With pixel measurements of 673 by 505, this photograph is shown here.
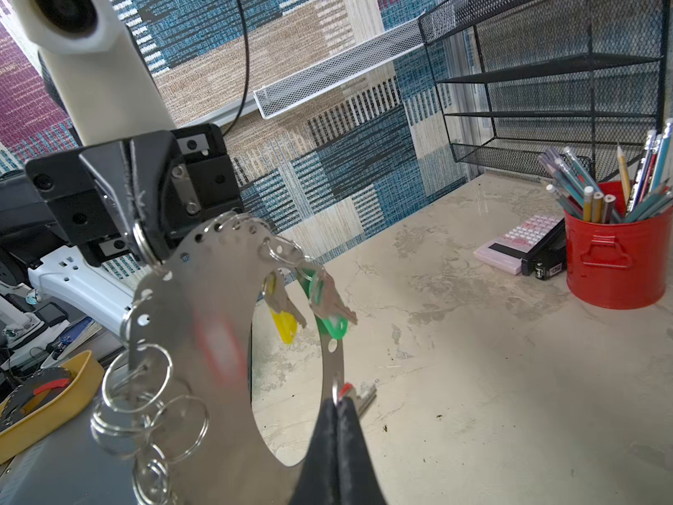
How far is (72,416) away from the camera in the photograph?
62.7 cm

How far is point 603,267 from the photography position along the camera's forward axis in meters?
0.324

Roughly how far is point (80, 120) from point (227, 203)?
85mm

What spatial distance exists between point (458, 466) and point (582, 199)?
1.068 feet

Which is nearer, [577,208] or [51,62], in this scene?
[51,62]

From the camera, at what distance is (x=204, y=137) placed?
0.616 feet

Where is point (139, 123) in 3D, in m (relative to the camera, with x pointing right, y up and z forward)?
(-0.119, 0.073, 0.170)

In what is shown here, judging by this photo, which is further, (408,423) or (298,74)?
(298,74)

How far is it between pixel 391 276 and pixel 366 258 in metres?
0.108

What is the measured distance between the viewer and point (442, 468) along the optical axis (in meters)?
0.292

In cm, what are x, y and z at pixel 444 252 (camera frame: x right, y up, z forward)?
(21.6, 0.0, 56.6)

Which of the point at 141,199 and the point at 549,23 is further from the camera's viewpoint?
the point at 549,23

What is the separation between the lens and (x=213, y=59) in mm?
585

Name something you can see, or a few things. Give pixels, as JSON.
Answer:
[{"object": "keyring", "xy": [208, 271]}]

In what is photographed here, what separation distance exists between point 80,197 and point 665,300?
21.88 inches

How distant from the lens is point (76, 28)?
0.127 m

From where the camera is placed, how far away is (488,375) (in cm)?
34.4

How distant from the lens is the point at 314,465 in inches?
2.61
